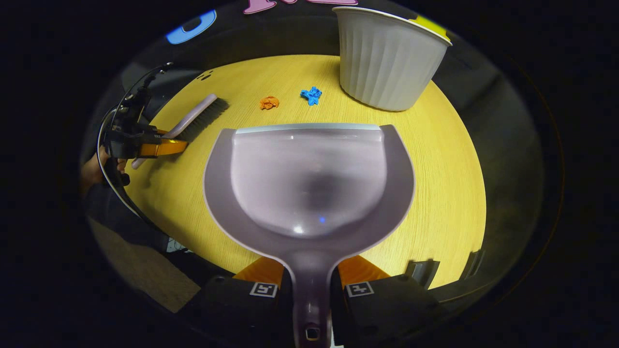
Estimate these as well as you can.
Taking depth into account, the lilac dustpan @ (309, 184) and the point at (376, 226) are 8.5 centimetres apart.
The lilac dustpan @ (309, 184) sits 16.6 centimetres from the camera.
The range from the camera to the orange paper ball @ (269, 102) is 26.7 centimetres.
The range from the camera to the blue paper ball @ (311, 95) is 26.1 centimetres.
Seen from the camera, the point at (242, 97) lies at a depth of 30.5 centimetres.
